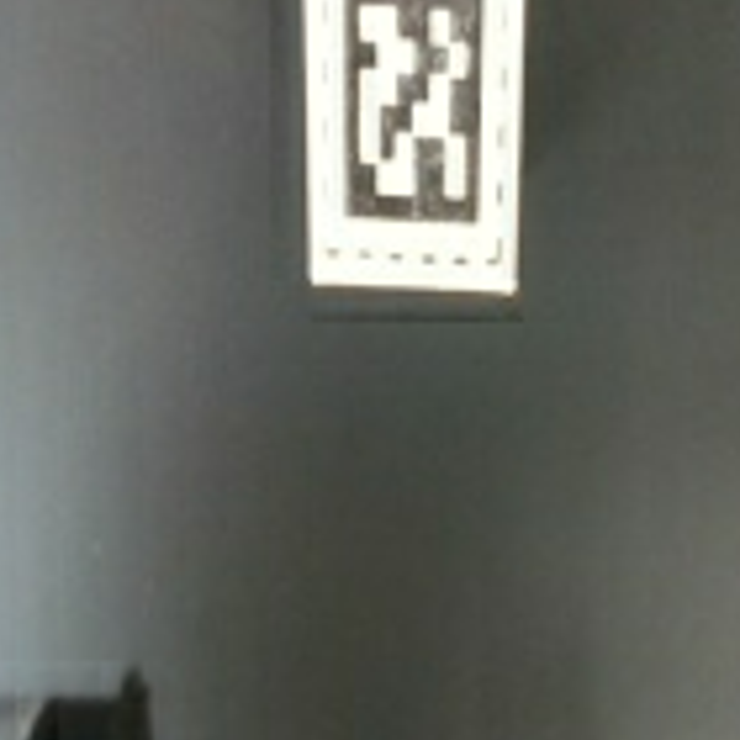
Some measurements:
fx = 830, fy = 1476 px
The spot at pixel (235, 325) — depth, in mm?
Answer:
161 millimetres or so.
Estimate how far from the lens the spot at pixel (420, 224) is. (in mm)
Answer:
The camera is 122 millimetres from the spot at pixel (420, 224).
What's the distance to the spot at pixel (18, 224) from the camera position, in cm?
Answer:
Depth: 16.1 centimetres.
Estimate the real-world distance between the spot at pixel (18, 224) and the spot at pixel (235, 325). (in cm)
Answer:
I'd say 4.0 centimetres.
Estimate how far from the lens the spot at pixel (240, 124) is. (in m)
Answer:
Depth: 0.153 metres.
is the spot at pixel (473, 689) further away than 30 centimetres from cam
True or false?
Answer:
False
